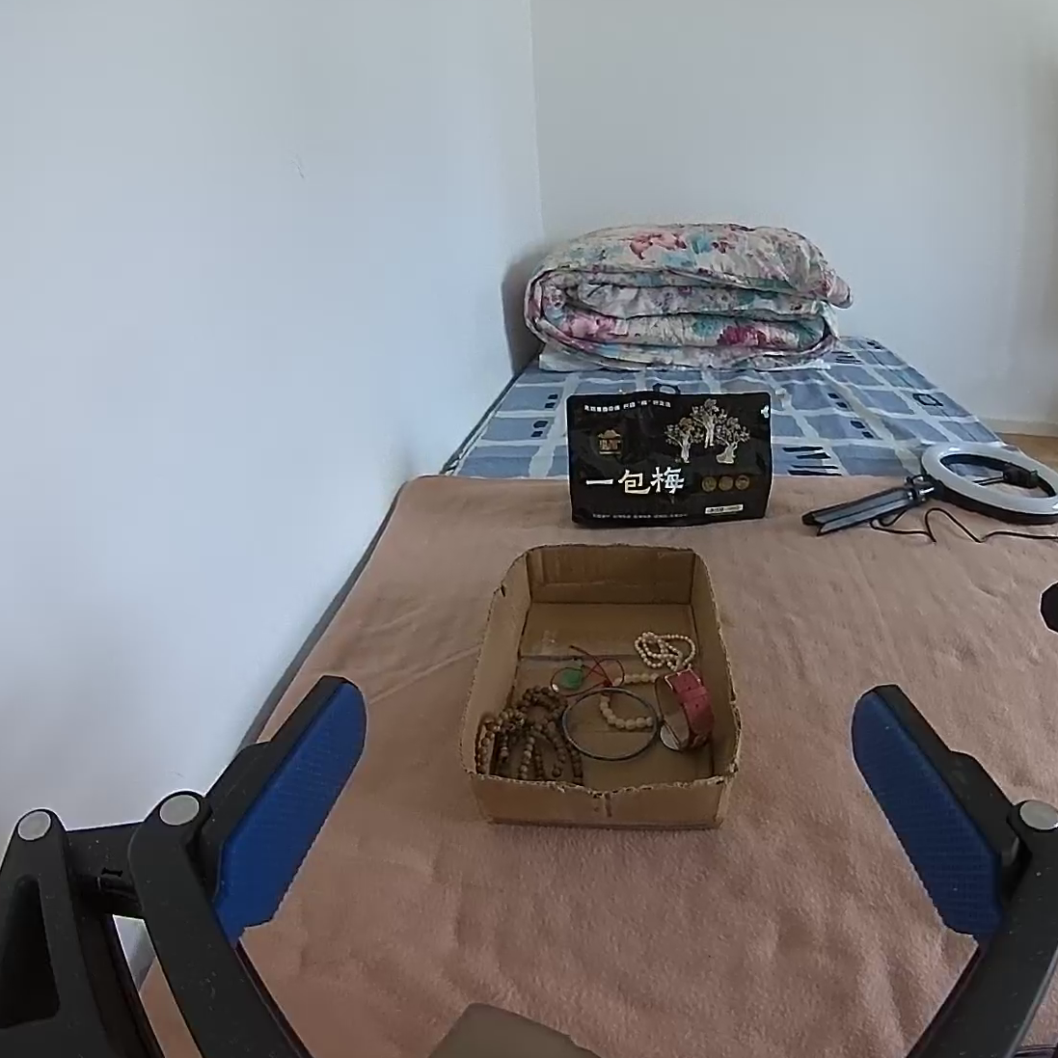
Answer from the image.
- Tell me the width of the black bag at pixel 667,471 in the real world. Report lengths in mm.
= 148
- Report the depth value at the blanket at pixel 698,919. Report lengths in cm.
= 29.0
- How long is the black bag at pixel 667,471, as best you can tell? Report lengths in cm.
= 23.4
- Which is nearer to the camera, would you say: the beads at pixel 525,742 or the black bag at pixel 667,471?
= beads
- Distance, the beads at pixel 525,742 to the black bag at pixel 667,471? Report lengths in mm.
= 360
